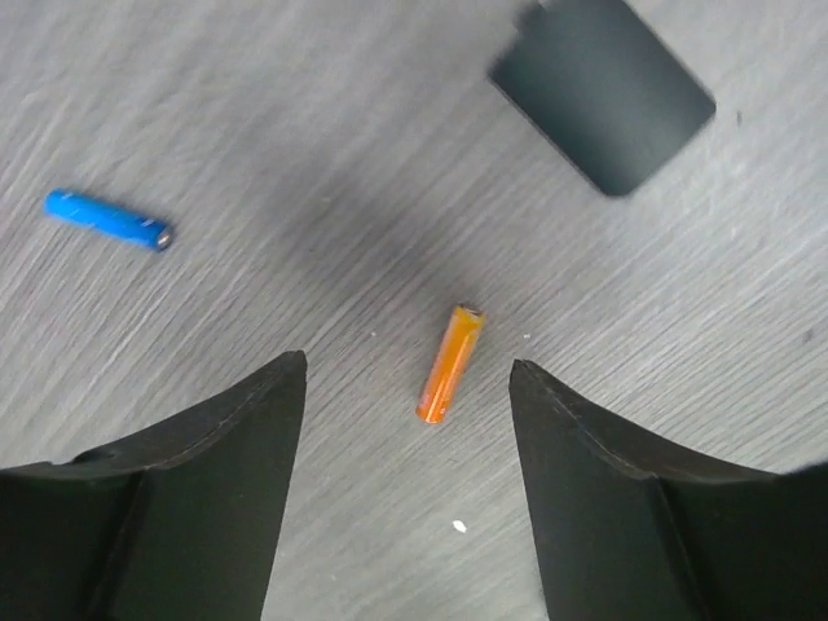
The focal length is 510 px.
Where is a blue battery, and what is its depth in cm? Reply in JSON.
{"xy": [67, 206], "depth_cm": 17.3}
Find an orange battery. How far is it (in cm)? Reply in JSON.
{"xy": [467, 322], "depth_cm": 16.3}
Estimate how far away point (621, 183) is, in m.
0.152
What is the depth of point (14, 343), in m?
0.201
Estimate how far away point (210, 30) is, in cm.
15.8
